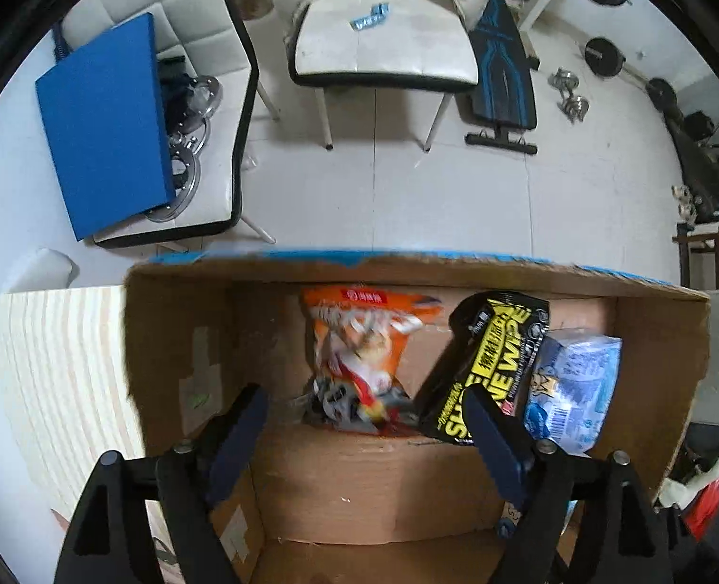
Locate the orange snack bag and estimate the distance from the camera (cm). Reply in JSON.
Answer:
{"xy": [362, 345], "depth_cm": 13.9}

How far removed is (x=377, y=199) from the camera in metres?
0.855

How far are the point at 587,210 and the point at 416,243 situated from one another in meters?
0.784

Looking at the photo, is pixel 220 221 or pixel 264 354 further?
pixel 220 221

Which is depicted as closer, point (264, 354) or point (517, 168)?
point (264, 354)

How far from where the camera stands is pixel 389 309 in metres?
0.141

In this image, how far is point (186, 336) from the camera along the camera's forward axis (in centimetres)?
11.5

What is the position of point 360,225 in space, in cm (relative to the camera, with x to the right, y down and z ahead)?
(0.3, -19.8, 85.3)

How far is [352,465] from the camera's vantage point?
18.8cm

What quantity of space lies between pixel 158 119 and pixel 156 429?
1.769 ft

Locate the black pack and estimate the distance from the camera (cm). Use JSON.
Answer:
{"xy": [495, 364], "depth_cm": 16.1}

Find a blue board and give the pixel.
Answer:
[105,146]

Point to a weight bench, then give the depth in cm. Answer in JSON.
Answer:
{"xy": [504, 93], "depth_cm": 75.5}

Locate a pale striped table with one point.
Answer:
(53, 364)

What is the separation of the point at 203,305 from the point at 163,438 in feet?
0.222

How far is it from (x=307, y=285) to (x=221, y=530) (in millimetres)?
165

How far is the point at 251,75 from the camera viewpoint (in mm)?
473

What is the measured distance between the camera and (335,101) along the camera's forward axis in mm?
847

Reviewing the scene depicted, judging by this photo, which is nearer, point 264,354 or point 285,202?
point 264,354

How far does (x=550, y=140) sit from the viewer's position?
0.874 metres

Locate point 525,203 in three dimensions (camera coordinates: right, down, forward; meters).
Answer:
(0.577, -0.320, 0.873)

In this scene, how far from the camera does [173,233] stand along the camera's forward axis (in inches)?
18.90

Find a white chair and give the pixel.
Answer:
(385, 46)
